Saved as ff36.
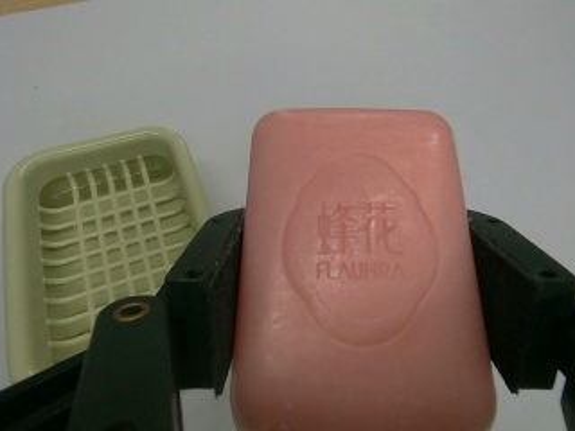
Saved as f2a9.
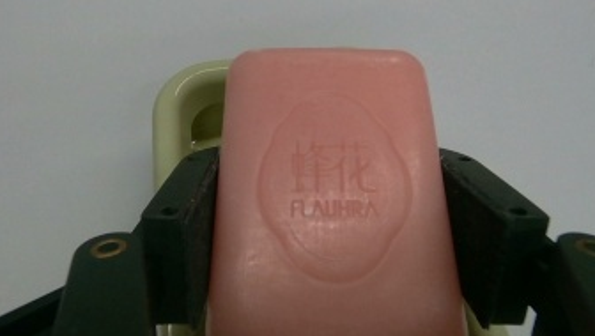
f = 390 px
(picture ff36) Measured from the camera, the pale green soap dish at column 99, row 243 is 19 centimeters away.
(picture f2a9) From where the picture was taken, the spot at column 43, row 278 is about 13 centimeters away.
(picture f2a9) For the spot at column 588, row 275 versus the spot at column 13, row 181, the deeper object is the spot at column 13, row 181.
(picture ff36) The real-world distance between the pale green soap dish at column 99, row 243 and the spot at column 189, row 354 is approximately 14 centimeters.
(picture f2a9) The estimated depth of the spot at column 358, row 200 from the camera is 8 centimeters.
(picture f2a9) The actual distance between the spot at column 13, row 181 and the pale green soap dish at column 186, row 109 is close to 8 centimeters.
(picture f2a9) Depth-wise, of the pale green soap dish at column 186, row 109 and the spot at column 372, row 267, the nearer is the spot at column 372, row 267.
